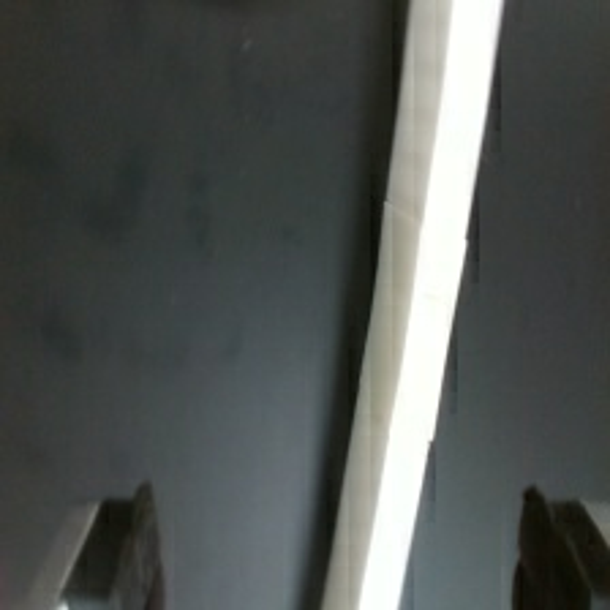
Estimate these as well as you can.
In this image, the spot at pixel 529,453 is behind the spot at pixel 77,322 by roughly 9 centimeters.
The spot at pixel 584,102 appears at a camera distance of 22 centimeters.
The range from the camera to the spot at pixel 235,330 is 18 centimeters.
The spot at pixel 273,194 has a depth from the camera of 18 centimeters.
